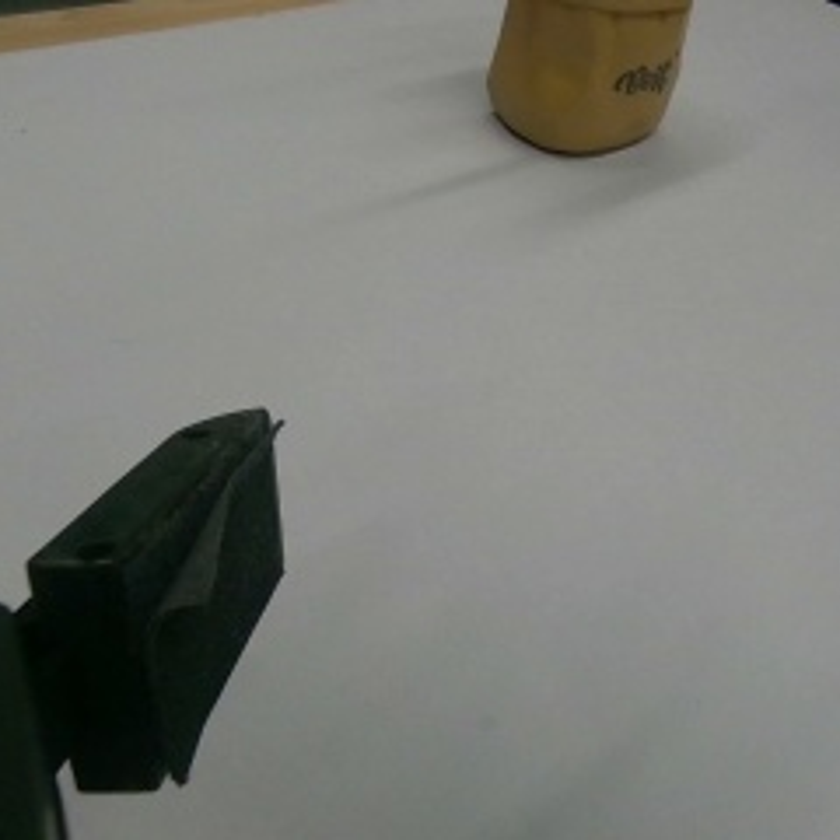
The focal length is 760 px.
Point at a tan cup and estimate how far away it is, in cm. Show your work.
Pixel: (586, 64)
Opposite edges: (491, 77), (673, 77)
Span in the image = 673 − 491 = 182 px
Actual span ≈ 7.9 cm
Depth = focal length × actual span ÷ span in the image = 760 × 7.9 ÷ 182 = 33.0 cm
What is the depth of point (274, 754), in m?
0.148
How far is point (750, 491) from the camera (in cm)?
21.1
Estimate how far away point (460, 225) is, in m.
0.287
